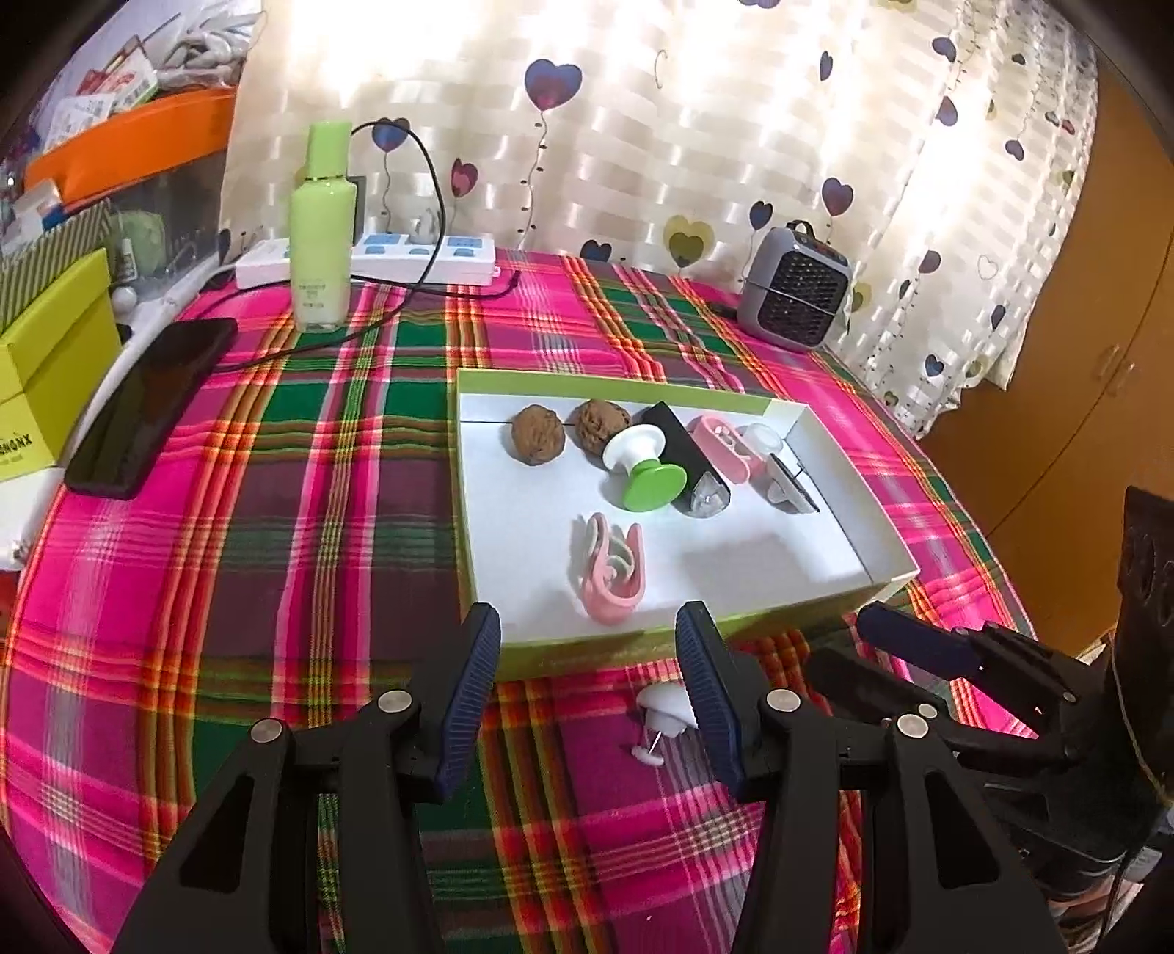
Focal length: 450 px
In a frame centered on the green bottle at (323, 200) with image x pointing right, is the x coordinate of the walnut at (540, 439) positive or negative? positive
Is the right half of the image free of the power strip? yes
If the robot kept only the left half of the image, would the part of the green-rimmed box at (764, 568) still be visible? no
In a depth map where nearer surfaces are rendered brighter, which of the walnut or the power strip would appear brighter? the walnut
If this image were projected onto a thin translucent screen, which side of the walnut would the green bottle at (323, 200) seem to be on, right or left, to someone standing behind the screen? right
